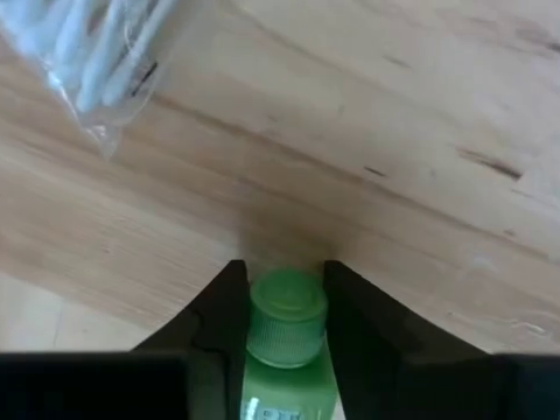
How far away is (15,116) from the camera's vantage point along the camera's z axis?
96 millimetres

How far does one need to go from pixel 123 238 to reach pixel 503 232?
103 mm

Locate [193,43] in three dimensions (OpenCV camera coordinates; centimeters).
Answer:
(-2.0, -3.8, 8.5)

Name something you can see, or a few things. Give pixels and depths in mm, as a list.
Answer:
- bottle [286, 349]: 90 mm

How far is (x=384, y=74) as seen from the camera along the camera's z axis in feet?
0.281

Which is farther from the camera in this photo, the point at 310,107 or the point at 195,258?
the point at 195,258

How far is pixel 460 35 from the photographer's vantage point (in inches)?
3.21

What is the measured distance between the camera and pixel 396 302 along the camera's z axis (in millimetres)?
79

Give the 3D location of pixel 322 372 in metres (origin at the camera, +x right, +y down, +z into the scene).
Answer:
(0.010, 0.040, 0.094)

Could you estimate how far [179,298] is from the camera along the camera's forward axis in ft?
0.384

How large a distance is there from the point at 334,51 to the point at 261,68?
0.054 feet

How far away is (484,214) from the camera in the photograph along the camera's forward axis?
98 mm

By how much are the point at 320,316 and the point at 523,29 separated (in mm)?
74

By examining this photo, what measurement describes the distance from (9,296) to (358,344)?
0.118 meters

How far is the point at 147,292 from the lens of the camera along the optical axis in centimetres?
11.7

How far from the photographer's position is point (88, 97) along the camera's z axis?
9.2 centimetres

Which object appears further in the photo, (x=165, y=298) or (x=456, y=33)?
(x=165, y=298)
